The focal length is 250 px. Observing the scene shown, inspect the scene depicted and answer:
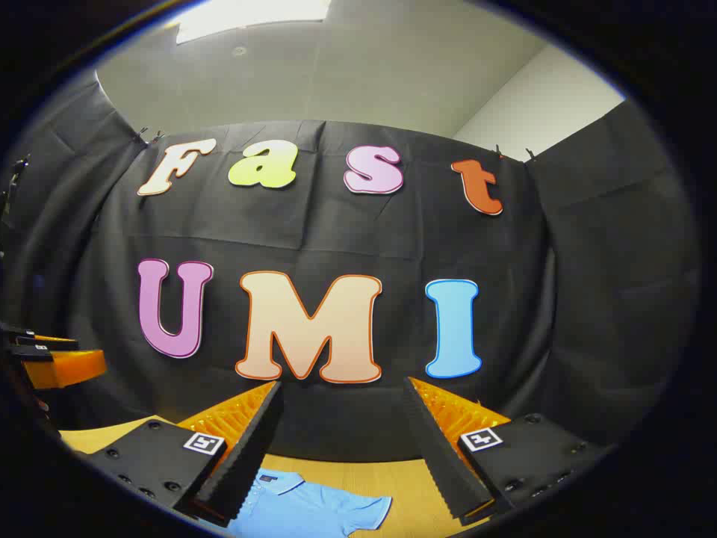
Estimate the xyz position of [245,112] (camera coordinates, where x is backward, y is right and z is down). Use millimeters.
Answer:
(-1910, -1233, -2034)

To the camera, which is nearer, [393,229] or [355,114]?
[393,229]

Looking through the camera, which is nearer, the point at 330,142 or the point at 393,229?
the point at 393,229

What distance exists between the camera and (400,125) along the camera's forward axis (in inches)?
97.38

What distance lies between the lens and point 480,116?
202.3 cm

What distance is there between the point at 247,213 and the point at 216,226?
10.2 centimetres

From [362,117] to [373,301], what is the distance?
277.0 centimetres

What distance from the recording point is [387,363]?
53.5cm

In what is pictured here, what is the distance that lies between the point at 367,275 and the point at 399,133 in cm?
73.5

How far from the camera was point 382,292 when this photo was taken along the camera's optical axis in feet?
1.970

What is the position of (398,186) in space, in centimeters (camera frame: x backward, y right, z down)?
(-74.6, 13.6, -31.2)

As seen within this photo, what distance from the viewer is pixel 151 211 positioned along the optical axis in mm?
520

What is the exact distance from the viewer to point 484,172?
2.783 feet

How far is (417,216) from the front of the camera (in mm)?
714

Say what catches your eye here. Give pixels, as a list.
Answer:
- shirt (305, 508)

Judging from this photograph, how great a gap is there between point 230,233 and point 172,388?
537mm

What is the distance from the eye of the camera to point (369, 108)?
2174 millimetres

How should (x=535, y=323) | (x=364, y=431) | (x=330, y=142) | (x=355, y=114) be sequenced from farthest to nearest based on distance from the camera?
(x=355, y=114), (x=330, y=142), (x=535, y=323), (x=364, y=431)
